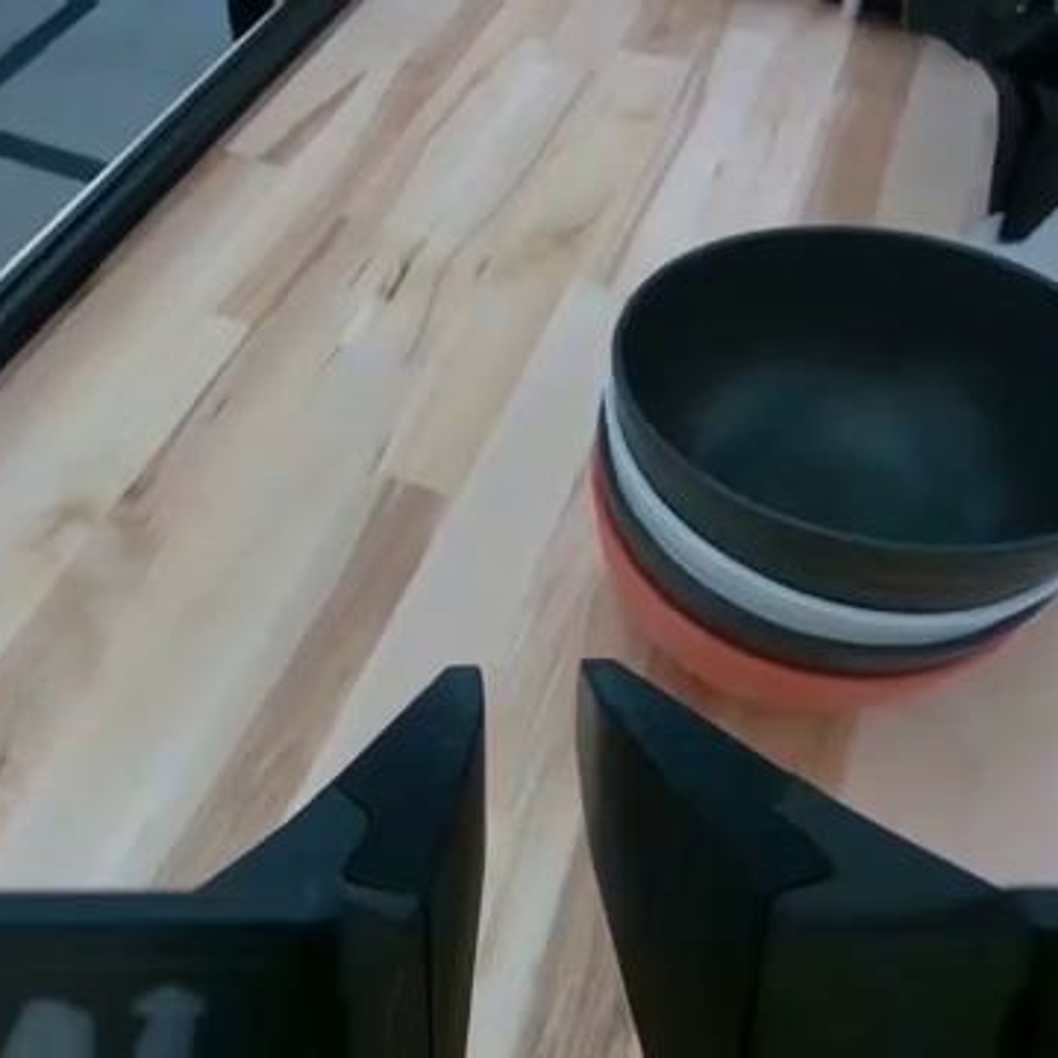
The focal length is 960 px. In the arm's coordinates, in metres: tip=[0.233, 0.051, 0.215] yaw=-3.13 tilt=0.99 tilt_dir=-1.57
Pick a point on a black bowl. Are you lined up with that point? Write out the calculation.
Black bowl: pixel (894, 424)
Spot straight below the gripper: (460, 1041)
Gap right in the image ≈ 0.153 m
Gap up in the image ≈ 0.181 m
Image right, in the arm's axes = (cos(yaw), sin(yaw)) = (cos(-3.13), sin(-3.13)) = (-1.000, -0.012)
Image up, in the arm's axes = (-sin(yaw), cos(yaw)) = (0.012, -1.000)
Move = gap right × image right + gap up × image up = 0.153 × (-1.000, -0.012) + 0.181 × (0.012, -1.000) = (-0.151, -0.183) m
New position = tip + move = (0.233, 0.051) + (-0.151, -0.183) = (0.082, -0.132) m
Distance to move = √((-0.151)² + (-0.183)²) = 0.237 m
Lined up (within 0.02 m)? 0.237 ≥ 0.02, so no
